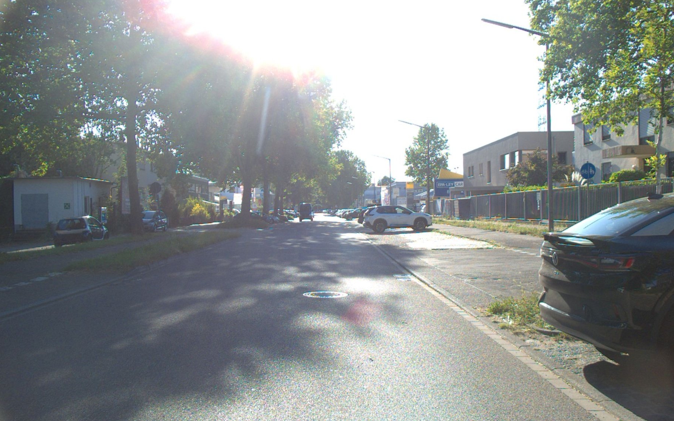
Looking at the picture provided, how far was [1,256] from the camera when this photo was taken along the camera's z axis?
17685mm

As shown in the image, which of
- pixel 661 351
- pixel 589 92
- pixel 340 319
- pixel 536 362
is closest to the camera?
pixel 661 351

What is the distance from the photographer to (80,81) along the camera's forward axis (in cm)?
2915

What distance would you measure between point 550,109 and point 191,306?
19.5 metres

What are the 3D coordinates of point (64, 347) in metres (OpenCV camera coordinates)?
(-3.31, 1.58, 7.32)

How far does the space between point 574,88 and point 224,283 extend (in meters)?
15.7

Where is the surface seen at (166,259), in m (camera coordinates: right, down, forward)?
(-5.56, 1.53, 19.60)

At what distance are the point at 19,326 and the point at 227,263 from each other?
31.6 feet

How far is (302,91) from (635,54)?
157ft

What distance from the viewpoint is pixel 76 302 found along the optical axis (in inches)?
451

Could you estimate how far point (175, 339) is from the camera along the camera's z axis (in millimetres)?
7397

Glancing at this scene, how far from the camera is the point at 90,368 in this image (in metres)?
6.19

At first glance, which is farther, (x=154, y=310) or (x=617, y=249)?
(x=154, y=310)

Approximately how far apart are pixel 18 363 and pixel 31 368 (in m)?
0.45

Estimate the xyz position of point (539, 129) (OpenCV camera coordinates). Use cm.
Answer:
(1874, -715, 5541)

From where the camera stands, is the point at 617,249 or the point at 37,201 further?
the point at 37,201

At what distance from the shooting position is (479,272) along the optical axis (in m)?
14.5

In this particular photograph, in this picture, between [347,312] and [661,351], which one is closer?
[661,351]

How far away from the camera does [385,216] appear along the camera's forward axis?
1561 inches

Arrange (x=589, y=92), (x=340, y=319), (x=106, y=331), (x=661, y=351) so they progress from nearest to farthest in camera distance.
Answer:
(x=661, y=351), (x=106, y=331), (x=340, y=319), (x=589, y=92)

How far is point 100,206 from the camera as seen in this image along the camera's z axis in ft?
142

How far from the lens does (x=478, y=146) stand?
6949 cm

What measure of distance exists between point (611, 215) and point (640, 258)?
0.89 m
